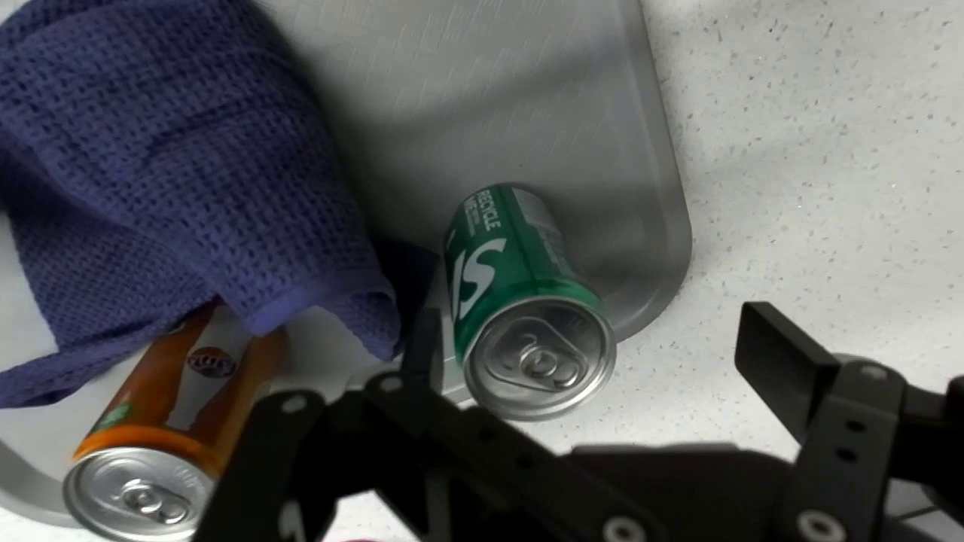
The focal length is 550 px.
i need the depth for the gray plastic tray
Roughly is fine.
0.25 metres
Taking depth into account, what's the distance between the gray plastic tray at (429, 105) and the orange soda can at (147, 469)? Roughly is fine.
0.18 metres
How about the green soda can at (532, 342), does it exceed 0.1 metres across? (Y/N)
N
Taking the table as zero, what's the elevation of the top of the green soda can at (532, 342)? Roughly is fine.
0.10 metres
